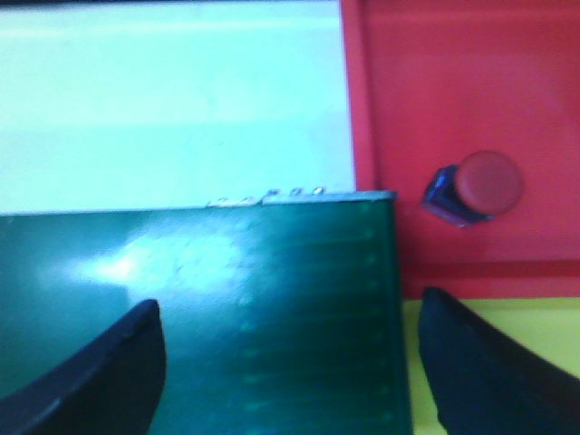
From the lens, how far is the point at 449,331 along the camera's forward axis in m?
0.095

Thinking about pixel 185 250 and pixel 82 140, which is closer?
pixel 185 250

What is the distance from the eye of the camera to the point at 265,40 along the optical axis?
0.348 meters

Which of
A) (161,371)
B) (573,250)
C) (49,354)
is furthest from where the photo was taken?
(573,250)

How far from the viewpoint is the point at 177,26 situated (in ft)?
1.146

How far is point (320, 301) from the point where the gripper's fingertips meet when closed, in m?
0.142

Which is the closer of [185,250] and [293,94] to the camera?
[185,250]

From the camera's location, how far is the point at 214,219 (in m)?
0.260

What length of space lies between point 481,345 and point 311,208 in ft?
0.592

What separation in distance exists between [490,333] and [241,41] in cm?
31.1

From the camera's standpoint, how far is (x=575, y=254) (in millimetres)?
326

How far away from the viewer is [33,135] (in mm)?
339

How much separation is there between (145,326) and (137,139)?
10.47 inches

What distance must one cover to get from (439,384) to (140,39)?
0.334 m

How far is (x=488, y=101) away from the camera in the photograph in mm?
342

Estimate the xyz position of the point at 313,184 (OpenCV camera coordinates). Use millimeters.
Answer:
(19, -17, 336)

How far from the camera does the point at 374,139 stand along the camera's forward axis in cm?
32.6

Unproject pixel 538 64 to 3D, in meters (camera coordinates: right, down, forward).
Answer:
(0.193, -0.109, 0.346)

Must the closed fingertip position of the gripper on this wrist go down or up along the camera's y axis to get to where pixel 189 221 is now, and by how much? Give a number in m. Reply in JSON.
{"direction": "up", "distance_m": 0.024}

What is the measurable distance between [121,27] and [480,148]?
29.0 cm

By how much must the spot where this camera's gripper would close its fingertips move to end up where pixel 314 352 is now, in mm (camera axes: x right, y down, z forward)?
(13, 50, 137)

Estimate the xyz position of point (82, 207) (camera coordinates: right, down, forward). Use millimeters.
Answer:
(-152, 0, 333)

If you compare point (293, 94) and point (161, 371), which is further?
point (293, 94)

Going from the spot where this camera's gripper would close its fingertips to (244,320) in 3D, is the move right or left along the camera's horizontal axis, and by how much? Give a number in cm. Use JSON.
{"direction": "left", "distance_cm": 2.8}

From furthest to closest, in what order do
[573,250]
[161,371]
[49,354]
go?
[573,250], [49,354], [161,371]

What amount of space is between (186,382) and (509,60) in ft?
1.066

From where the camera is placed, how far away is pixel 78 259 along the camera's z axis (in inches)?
10.13
